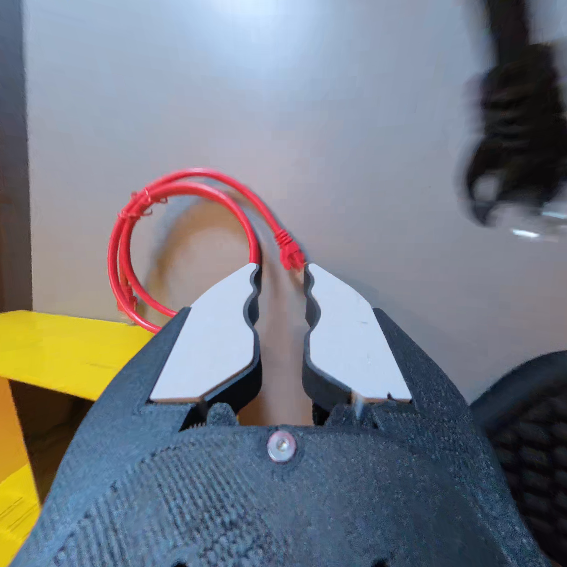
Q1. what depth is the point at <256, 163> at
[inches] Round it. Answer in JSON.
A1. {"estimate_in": 7}

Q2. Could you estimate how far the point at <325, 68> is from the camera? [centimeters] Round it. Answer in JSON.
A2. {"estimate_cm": 15}

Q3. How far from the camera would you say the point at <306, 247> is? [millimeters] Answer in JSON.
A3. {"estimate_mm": 174}

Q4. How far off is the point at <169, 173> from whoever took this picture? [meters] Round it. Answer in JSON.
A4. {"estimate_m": 0.19}

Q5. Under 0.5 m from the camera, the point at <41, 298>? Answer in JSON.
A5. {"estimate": true}

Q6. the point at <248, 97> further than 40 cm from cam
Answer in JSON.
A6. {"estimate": false}

